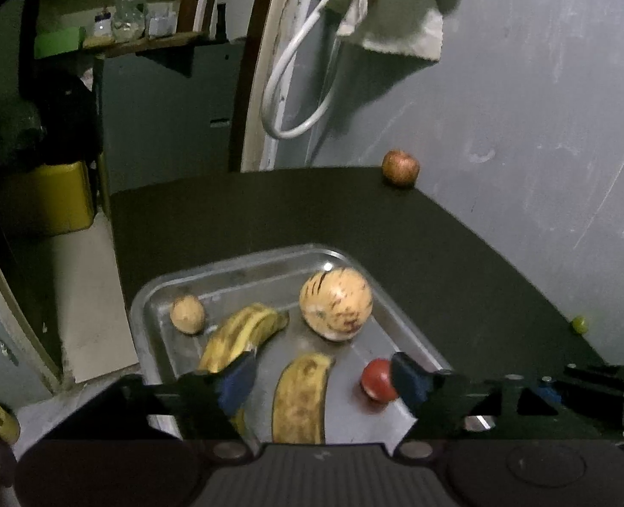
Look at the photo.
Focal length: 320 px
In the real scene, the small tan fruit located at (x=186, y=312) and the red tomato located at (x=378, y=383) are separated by 13.9 cm, point to point.
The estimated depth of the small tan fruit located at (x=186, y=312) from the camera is 20.4 cm.
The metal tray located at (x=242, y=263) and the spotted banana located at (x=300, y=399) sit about 13.7 cm from each other.
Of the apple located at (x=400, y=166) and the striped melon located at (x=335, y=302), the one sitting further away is the apple.
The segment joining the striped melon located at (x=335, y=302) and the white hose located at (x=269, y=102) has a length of 43.3 cm.
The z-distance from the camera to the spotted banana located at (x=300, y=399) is 16.6 cm.
